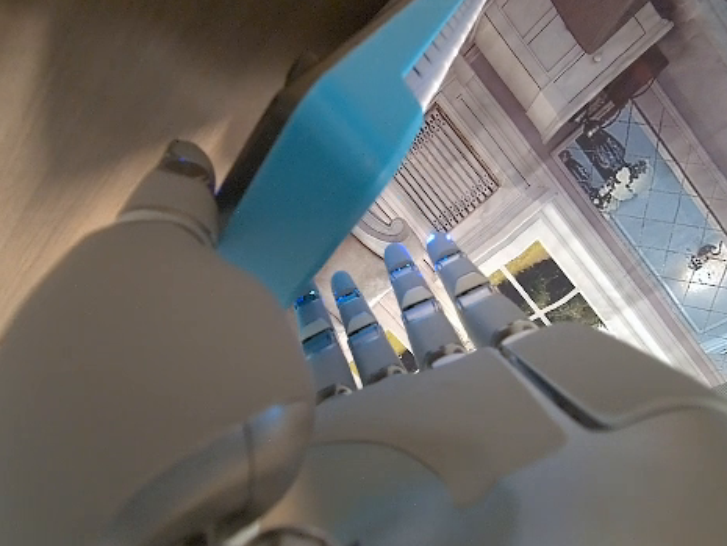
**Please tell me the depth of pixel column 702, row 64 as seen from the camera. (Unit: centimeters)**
It's about 59.3 centimeters away.

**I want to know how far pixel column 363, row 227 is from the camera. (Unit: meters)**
Somewhere near 0.762 meters.

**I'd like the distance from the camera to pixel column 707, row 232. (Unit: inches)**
I'd say 26.9 inches.

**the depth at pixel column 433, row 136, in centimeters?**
Around 67.7 centimeters.

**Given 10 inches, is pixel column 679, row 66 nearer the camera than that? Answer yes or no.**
no

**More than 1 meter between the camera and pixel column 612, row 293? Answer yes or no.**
no

